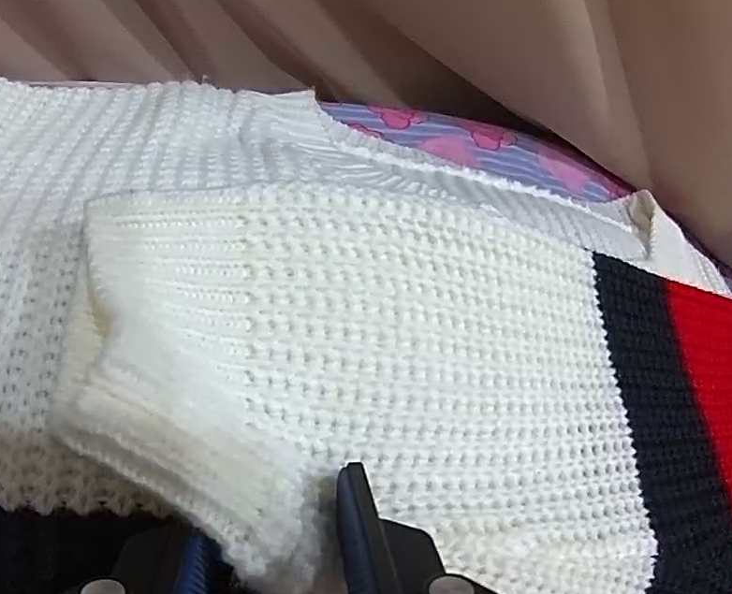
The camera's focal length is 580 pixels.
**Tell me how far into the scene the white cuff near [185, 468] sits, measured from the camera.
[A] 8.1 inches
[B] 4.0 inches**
B

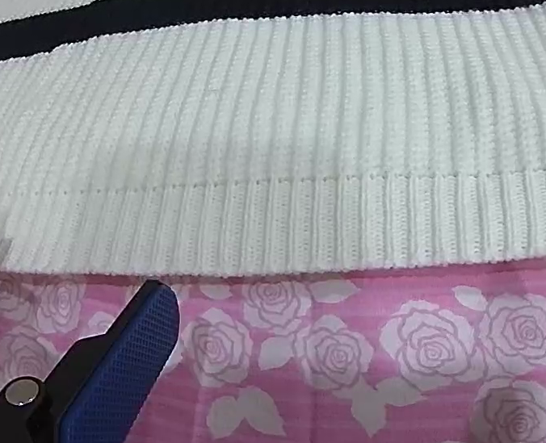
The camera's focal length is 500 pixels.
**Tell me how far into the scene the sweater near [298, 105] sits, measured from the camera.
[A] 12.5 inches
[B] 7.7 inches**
B

